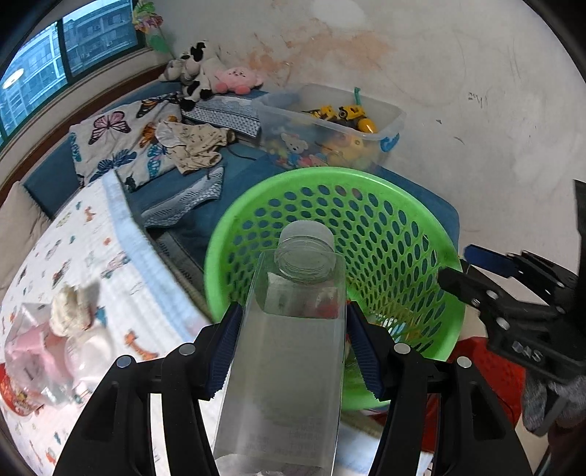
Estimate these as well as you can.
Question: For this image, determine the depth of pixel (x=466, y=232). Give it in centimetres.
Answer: 70.0 centimetres.

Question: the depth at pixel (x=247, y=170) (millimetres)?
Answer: 770 millimetres.

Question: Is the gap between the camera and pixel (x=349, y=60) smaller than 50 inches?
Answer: Yes.

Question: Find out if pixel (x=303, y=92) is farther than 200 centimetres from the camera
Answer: No.

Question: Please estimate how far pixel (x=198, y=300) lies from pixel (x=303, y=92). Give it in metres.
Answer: 0.889 metres.

